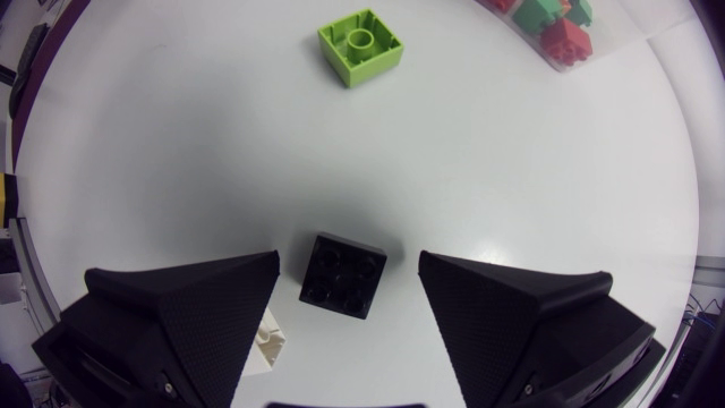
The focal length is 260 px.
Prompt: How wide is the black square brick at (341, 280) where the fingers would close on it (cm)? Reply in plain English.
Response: From the image, the width of the black square brick at (341, 280) is estimated at 3.1 cm.

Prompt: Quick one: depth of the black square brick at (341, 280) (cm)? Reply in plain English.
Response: Seen from the camera, the black square brick at (341, 280) lies at a depth of 10.6 cm.

